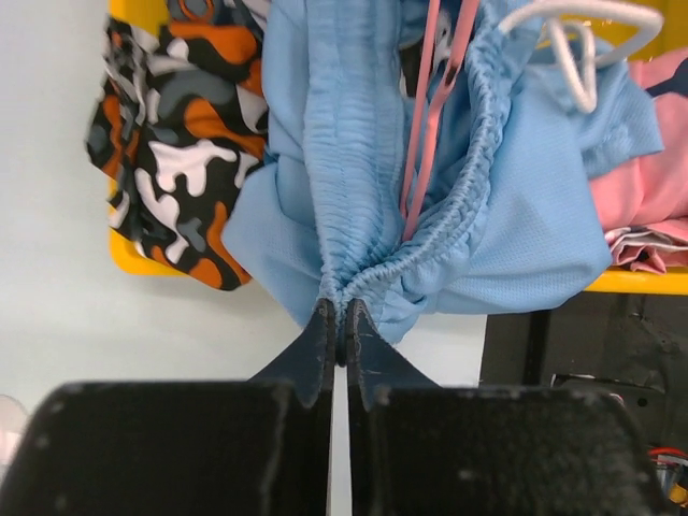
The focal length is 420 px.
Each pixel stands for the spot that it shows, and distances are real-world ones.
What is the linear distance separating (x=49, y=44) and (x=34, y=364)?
0.880 feet

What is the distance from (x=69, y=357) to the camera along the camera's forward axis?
0.352 meters

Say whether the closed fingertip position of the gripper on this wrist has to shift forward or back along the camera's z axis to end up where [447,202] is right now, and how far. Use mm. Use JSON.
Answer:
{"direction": "forward", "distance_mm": 27}

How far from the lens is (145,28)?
0.278 meters

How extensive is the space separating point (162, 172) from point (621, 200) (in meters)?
0.256

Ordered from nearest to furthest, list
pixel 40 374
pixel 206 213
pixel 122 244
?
pixel 206 213, pixel 122 244, pixel 40 374

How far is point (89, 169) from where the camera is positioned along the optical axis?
34.2 cm

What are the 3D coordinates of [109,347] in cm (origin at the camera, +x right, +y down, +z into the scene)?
(-19.9, 7.2, 34.7)

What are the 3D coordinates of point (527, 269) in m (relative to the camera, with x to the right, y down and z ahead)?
(0.086, 0.004, 0.201)

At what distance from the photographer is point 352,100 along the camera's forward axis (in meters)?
0.190

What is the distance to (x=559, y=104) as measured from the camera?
19.4cm

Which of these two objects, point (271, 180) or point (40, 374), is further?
point (40, 374)

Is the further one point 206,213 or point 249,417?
point 206,213

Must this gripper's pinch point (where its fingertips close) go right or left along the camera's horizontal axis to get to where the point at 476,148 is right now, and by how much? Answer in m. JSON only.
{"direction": "right", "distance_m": 0.055}

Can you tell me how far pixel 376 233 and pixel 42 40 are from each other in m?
0.358

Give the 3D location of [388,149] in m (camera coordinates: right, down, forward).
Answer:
(0.018, -0.050, 0.189)

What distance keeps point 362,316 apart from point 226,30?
20.7 centimetres

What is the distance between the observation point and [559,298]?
213 mm

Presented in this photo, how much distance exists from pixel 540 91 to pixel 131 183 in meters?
0.229

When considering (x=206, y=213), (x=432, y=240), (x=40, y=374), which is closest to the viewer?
(x=432, y=240)

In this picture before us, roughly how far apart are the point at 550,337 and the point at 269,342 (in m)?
0.209

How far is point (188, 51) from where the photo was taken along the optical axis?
244 millimetres

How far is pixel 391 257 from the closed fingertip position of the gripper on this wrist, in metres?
0.031

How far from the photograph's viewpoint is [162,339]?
1.115 feet

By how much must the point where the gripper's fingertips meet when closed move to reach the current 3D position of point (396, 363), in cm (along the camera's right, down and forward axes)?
(1.2, 0.4, -6.0)

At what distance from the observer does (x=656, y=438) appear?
0.288m

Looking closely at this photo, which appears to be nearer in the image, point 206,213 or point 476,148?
point 476,148
